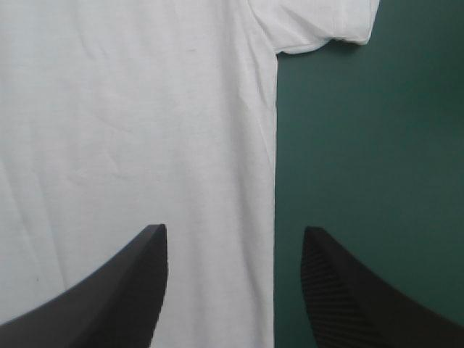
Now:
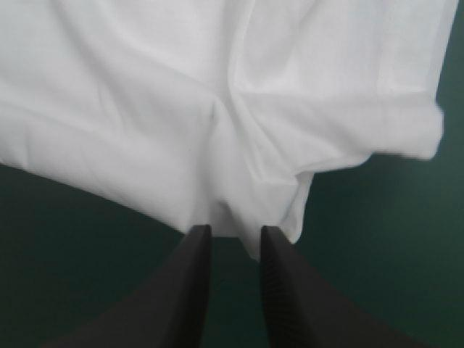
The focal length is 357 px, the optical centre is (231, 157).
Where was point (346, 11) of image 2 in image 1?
[225, 218]
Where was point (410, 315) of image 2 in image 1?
out of view
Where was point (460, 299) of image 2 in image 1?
out of view
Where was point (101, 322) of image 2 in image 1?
on the gripper
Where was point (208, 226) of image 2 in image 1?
on the gripper
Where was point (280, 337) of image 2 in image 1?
on the gripper
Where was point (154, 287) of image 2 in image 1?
on the gripper
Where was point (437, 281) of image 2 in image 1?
out of view
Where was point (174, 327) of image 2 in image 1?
on the gripper
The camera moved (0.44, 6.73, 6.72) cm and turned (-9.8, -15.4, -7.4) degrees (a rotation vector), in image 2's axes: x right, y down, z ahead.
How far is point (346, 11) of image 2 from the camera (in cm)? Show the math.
In image 1: (225, 218)
Lens distortion: small
Corrected for the turn = (225, 218) rotated by (9.8, 15.4, 7.4) degrees = (318, 162)
Disparity in y = 162 − 11 = 151 px
Pixels from centre = 162 − 157 = 5 px
Depth = (focal length × move down − pixels from centre × move ahead) / disparity = (357 × 6.73 − 5 × 6.72) / 151 = (2402.61 − 33.6) / 151 = 2369.01 / 151 = 15.7 cm
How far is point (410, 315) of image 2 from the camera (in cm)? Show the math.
In image 1: out of view, so can't triangulate
Estimated depth ≈ 18.7 cm
